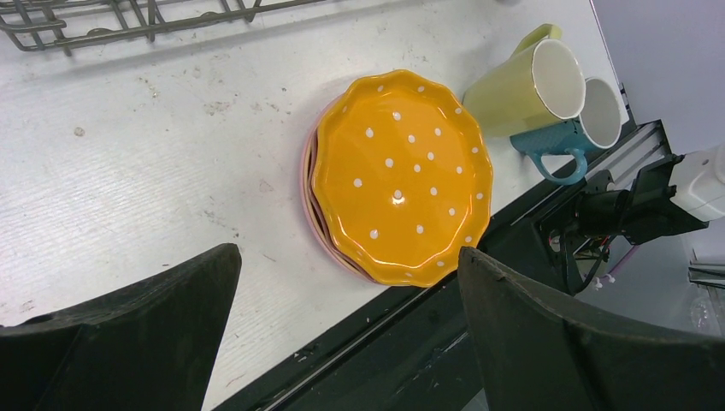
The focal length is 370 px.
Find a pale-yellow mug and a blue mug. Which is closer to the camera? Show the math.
Pale-yellow mug: at (527, 94), depth ≈ 35.6 cm
Blue mug: at (587, 133), depth ≈ 42.1 cm
Compare the depths: 35.6 < 42.1
Answer: pale-yellow mug
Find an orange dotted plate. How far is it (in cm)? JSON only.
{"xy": [403, 173], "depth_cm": 34.7}
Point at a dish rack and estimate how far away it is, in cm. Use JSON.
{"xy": [36, 30], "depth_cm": 26.5}
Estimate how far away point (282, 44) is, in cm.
35.2
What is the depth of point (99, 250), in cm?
27.2
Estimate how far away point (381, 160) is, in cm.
33.6
